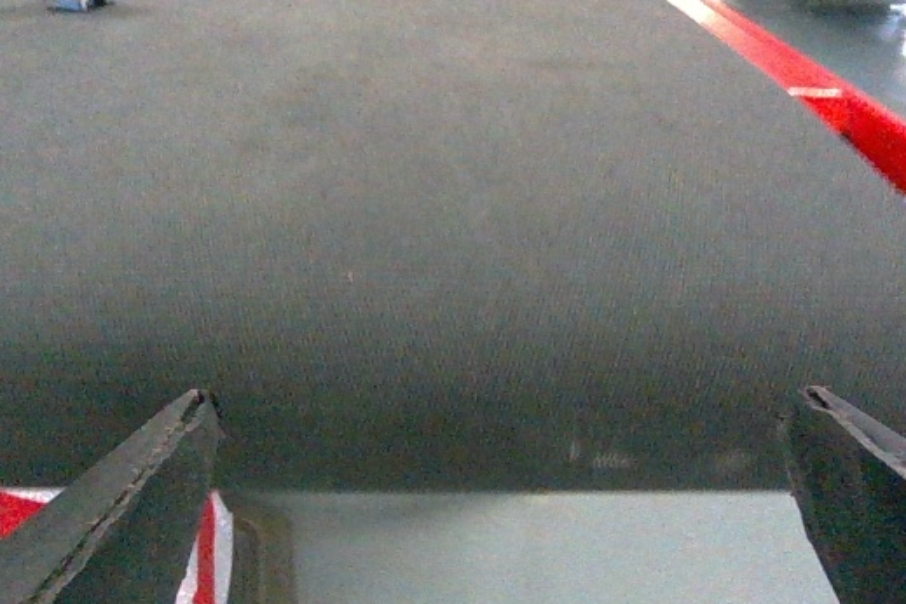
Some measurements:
- lateral gap to the red strip at pixel (875, 130): right by 19.1 centimeters
